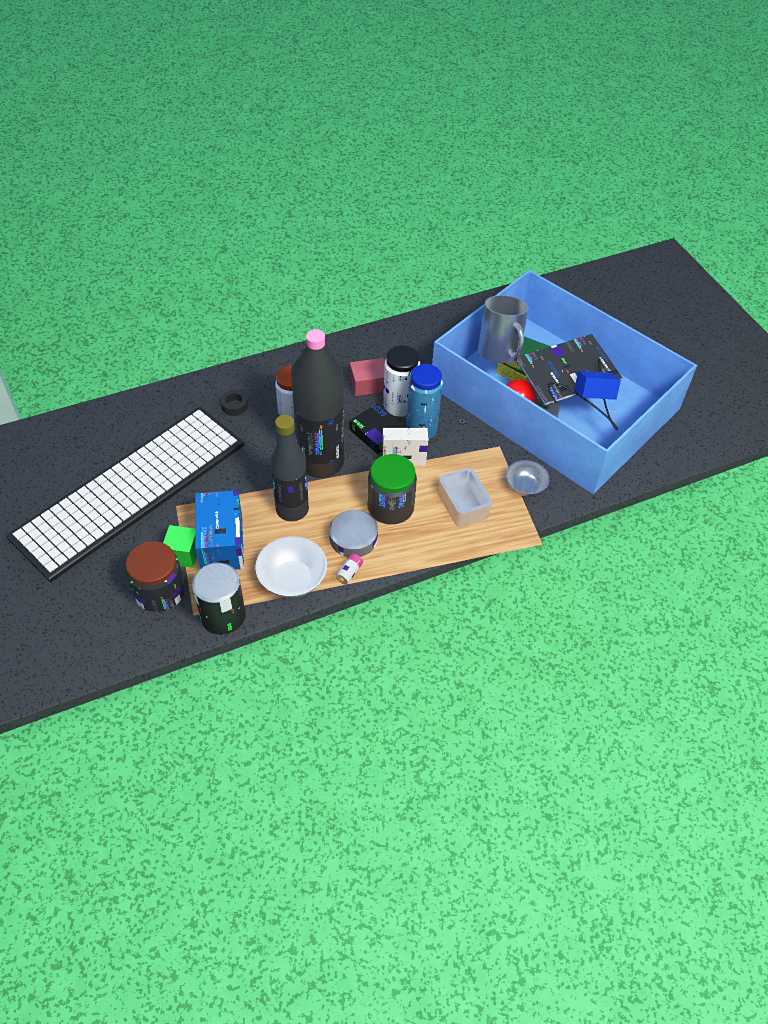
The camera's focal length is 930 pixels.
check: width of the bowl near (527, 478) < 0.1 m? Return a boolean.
True
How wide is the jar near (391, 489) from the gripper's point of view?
0.08 m
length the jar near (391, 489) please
0.13 m
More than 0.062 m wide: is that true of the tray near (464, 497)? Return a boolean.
True
